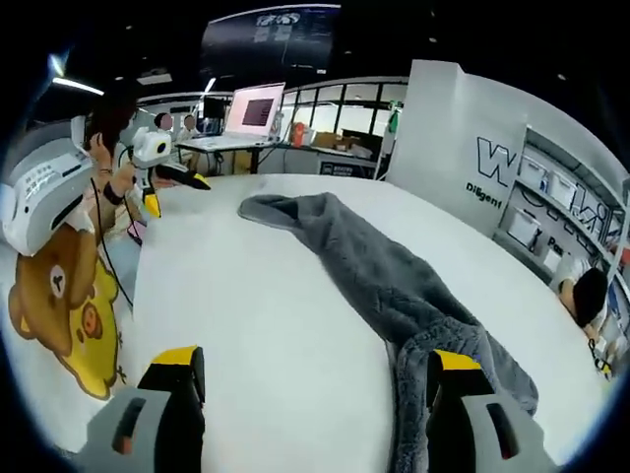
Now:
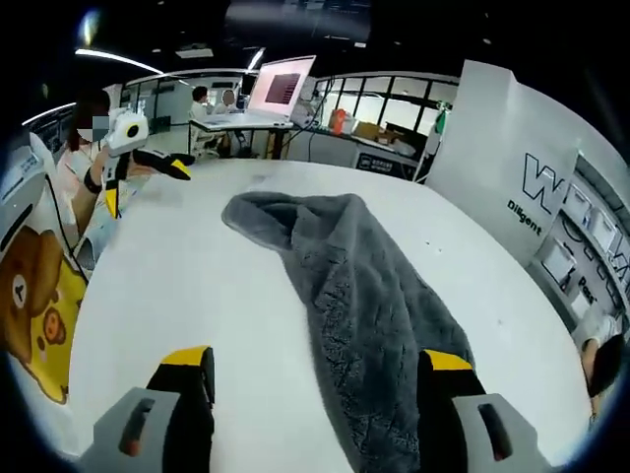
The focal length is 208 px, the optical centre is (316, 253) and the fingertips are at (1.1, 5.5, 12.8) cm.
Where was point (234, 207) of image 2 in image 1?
[249, 206]
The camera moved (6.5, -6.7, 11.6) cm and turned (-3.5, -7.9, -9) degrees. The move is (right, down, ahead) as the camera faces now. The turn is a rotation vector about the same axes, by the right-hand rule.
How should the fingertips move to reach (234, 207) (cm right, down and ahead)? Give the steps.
Same point in image 1: (249, 206)
Lens distortion: small
With the camera's turn undone = (249, 206) rotated by (3.5, 7.9, 9) degrees = (287, 187)
Parallax in x = 287 − 234 = 53 px
Pixels from centre = 287 − 316 = -29 px
Depth = (focal length × move right − pixels from centre × move ahead) / parallax = (208 × 6.5 − (-29) × 11.6) / 53 = (1352 − (-336.4)) / 53 = 1688.4 / 53 = 31.9 cm
Right of the camera ≈ -13.5 cm
Down from the camera ≈ -7.6 cm
From the fingertips = (right, down, depth) − fingertips = (-13.5, -7.6, 31.9) − (1.1, 5.5, 12.8) = (-14.6, -13.1, 19.1) cm
Would the fingertips close on that exact spot? no
